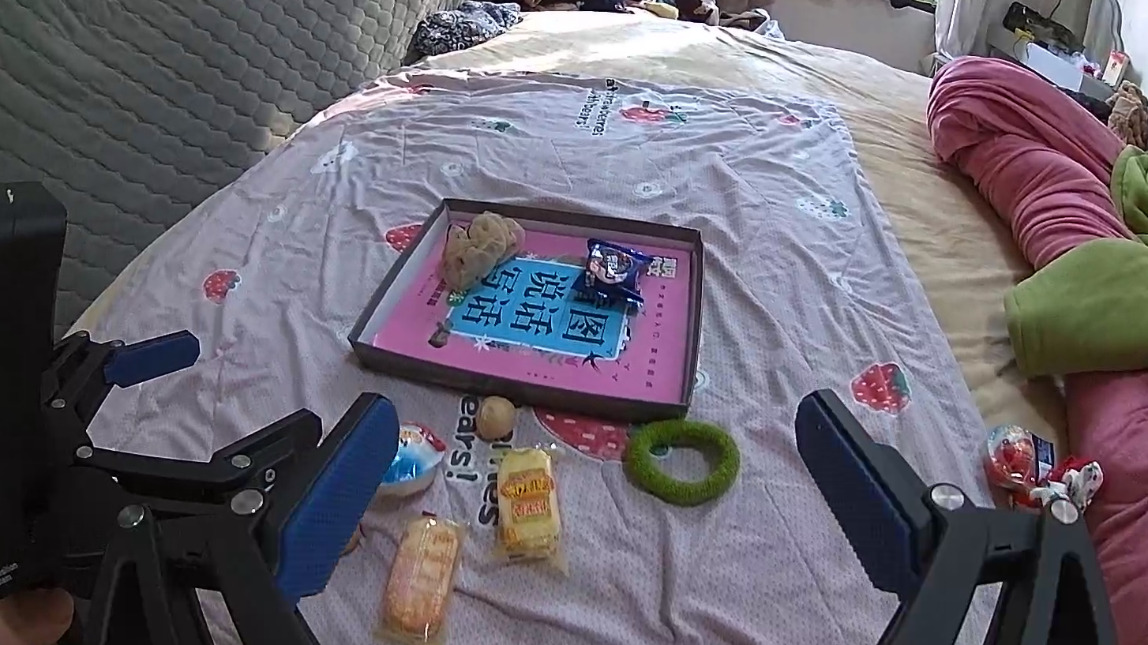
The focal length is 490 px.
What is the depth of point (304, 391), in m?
0.367
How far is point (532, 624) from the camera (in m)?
0.239
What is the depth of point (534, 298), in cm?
47.9
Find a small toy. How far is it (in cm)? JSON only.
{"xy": [470, 254], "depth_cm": 47.4}
